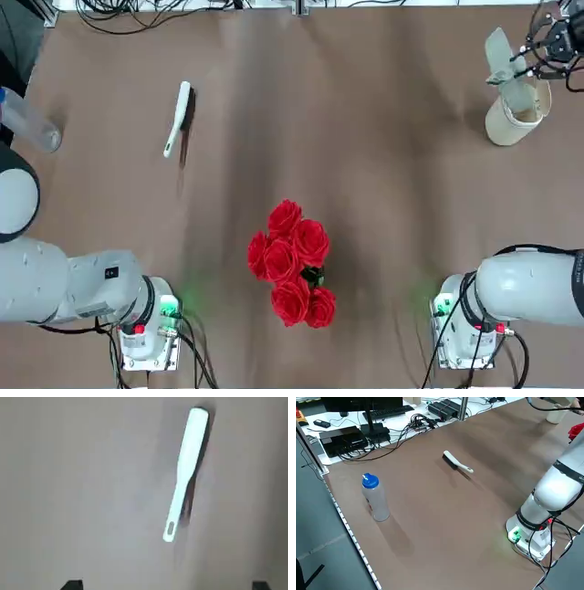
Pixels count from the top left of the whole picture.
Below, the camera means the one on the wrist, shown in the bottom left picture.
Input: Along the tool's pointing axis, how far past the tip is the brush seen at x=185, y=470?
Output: 0.440 m
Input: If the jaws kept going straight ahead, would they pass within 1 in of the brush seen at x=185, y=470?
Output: no
